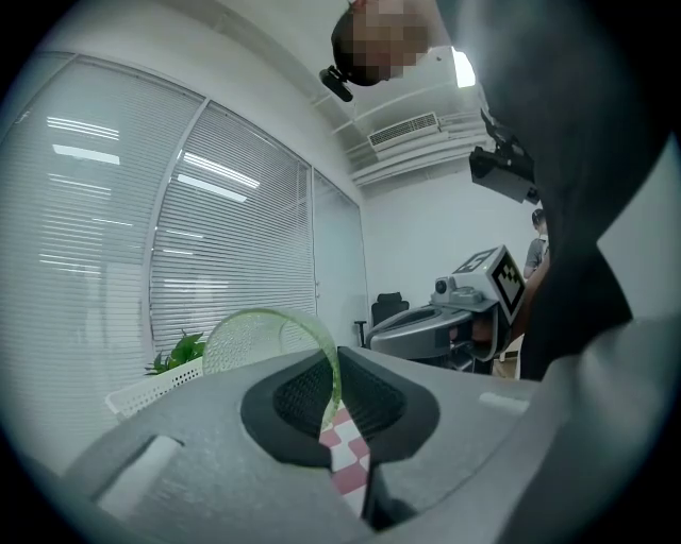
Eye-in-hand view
farther from camera (the surface at (478, 227) vs the surface at (405, 207)):
The surface at (405, 207)
nearer of the surface at (367, 171) and the surface at (292, 128):
The surface at (292, 128)
viewer distance to the surface at (275, 303):
3.3 ft
the surface at (400, 183) camera distance:
7.7 ft
